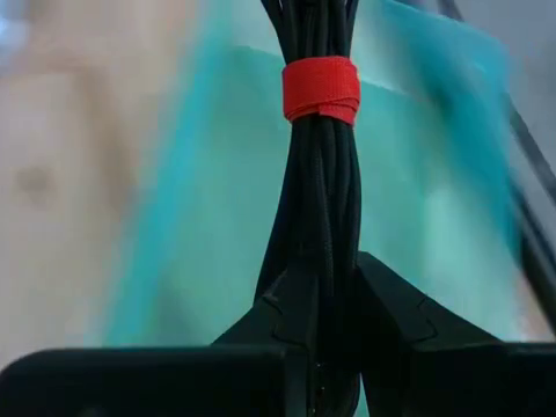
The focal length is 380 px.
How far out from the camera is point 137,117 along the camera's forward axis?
24.2cm

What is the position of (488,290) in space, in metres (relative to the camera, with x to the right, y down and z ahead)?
(0.147, 0.057, 0.253)

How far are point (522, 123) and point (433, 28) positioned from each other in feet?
0.466

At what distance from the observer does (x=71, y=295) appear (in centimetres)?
20.6

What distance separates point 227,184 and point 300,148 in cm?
14.4

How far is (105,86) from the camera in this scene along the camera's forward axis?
0.799 feet

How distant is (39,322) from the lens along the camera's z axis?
0.200m

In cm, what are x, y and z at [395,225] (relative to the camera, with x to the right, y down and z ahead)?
(8.1, 1.2, 25.5)

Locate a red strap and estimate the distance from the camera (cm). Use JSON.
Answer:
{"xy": [321, 90], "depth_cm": 9.7}

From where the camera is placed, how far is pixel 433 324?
0.063 meters

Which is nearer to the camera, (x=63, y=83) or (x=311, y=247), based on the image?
(x=311, y=247)

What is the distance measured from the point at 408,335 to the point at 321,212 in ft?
0.126

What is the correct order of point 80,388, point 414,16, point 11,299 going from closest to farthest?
point 80,388
point 11,299
point 414,16

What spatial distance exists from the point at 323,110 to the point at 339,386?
0.068 metres

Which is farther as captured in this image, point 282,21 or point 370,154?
point 370,154

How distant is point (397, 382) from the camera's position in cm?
6.5

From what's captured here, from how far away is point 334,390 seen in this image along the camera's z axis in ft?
0.289

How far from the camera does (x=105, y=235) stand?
0.716ft
